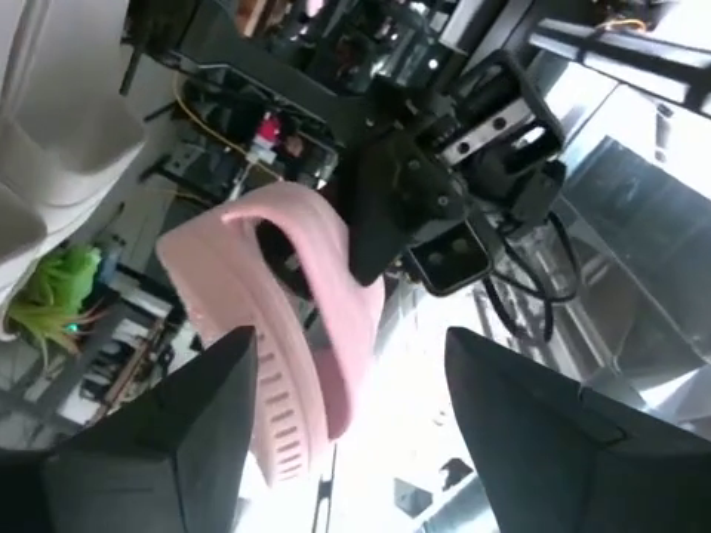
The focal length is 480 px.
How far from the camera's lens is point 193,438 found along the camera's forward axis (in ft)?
0.20

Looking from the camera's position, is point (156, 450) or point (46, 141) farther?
point (46, 141)

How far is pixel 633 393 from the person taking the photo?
2.04 metres

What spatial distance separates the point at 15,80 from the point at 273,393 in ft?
0.56

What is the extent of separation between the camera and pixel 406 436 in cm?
353.3

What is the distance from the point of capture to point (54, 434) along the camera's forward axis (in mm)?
3073

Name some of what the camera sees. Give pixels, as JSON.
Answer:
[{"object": "held slide", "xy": [289, 296]}]

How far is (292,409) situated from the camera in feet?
0.57

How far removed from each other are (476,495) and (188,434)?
2673 mm

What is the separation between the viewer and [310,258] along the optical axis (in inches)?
7.43

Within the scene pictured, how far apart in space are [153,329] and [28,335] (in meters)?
3.60

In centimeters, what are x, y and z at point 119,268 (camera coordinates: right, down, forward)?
(-234.0, 2.2, 460.4)

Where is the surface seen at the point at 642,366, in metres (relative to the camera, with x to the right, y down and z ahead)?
(1.178, 0.413, 2.081)

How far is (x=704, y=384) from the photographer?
1910mm

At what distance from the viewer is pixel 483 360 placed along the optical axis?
9.2 centimetres

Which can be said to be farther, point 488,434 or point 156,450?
point 488,434

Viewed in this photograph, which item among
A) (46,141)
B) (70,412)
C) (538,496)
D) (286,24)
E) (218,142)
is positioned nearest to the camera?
(538,496)

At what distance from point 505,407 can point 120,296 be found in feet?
13.18
